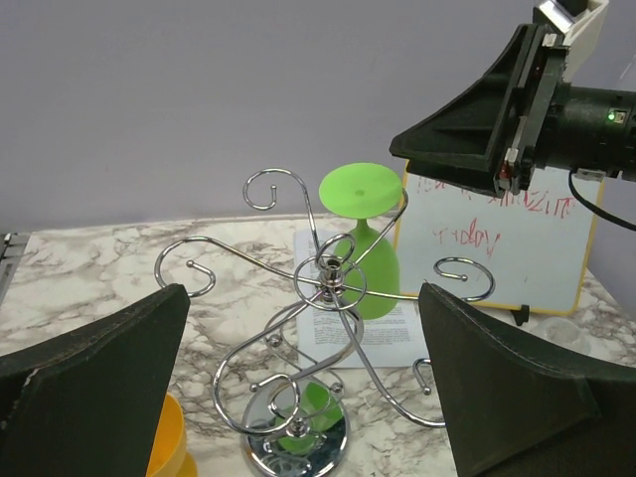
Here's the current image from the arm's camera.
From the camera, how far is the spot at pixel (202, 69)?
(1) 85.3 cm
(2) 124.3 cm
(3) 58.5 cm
3
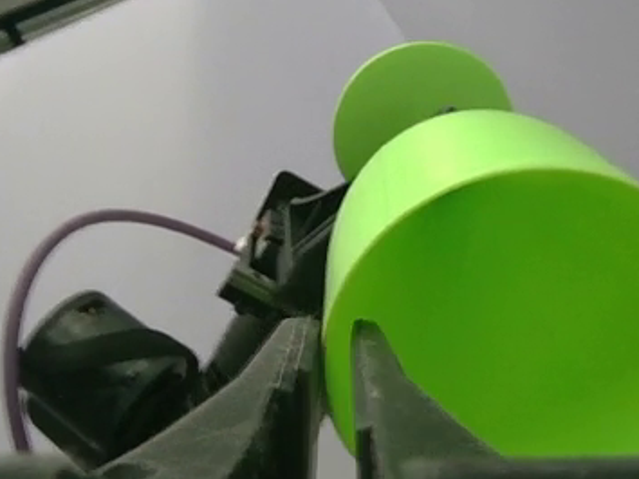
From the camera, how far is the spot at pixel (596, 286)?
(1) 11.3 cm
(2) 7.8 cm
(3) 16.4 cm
3
